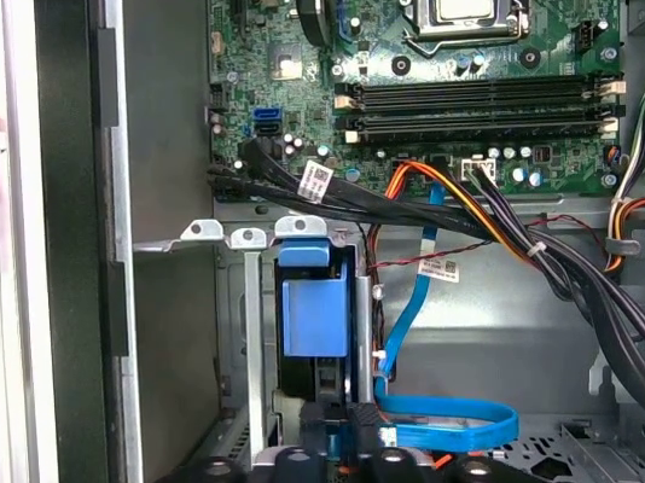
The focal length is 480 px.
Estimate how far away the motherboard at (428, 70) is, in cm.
28.7
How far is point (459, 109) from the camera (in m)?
0.283
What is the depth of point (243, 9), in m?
0.298
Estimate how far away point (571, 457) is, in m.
0.271
